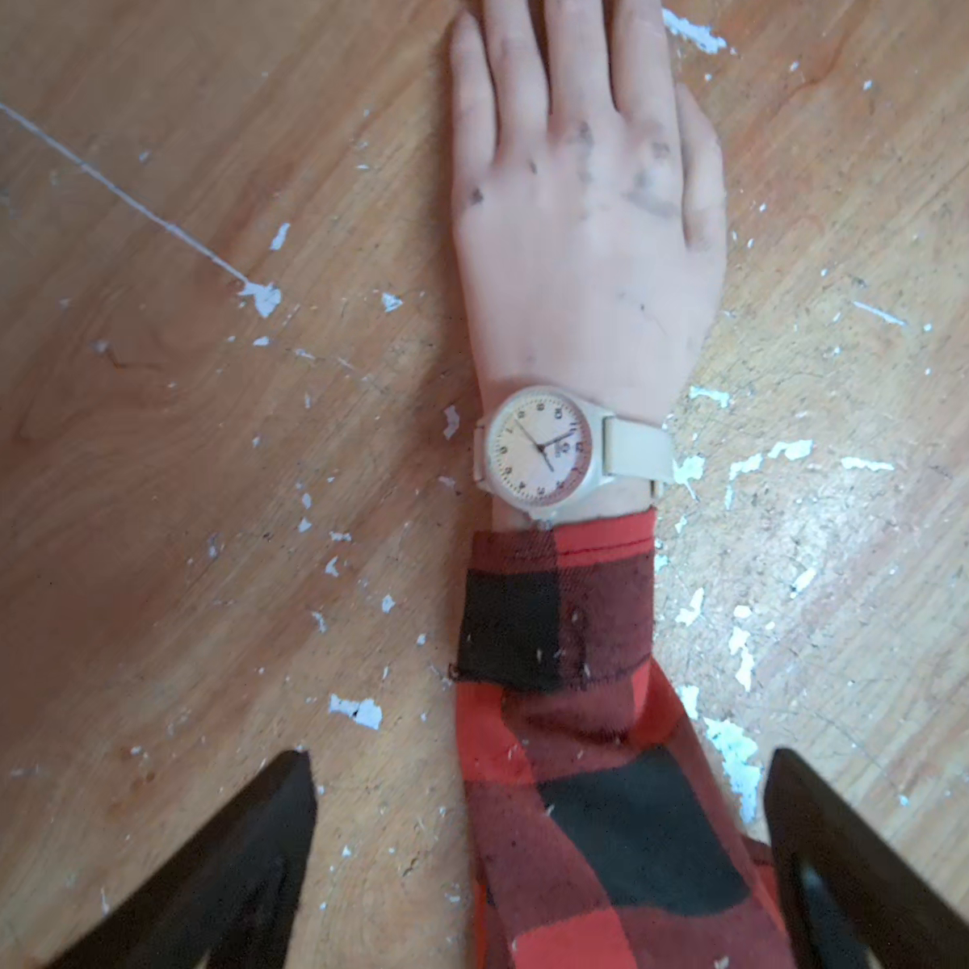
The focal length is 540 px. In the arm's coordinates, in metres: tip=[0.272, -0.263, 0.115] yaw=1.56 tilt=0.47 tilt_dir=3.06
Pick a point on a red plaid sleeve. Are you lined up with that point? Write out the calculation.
Red plaid sleeve: pixel (620, 876)
Going straight down, the gripper lands at: (529, 672)
Error right in the picture ≈ 0.024 m
Error up in the picture ≈ -0.049 m
Picture right, in the arm's axes = (cos(yaw), sin(yaw)) = (cos(1.56), sin(1.56)) = (0.011, 1.000)
Picture up, in the arm's axes = (-sin(yaw), cos(yaw)) = (-1.000, 0.011)
Move = error right * picture right + error up * picture up = 0.024 * (0.011, 1.000) + (-0.049) * (-1.000, 0.011) = (0.049, 0.023) m
Goal = tip + move = (0.272, -0.263) + (0.049, 0.023) = (0.321, -0.240) m
Length of the move = sqrt(0.049^2 + 0.023^2) = 0.054 m
Lined up (within 0.02 m)? 0.054 >= 0.02, so no
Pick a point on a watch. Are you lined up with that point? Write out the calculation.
Watch: pixel (555, 446)
Going straight down, the gripper lands at: (529, 672)
Error right in the picture ≈ 0.007 m
Error up in the picture ≈ 0.056 m
Picture right, in the arm's axes = (cos(yaw), sin(yaw)) = (cos(1.56), sin(1.56)) = (0.011, 1.000)
Picture up, in the arm's axes = (-sin(yaw), cos(yaw)) = (-1.000, 0.011)
Move = error right * picture right + error up * picture up = 0.007 * (0.011, 1.000) + 0.056 * (-1.000, 0.011) = (-0.056, 0.008) m
Goal = tip + move = (0.272, -0.263) + (-0.056, 0.008) = (0.216, -0.255) m
Length of the move = sqrt((-0.056)^2 + 0.008^2) = 0.057 m
Lined up (within 0.02 m)? 0.057 >= 0.02, so no
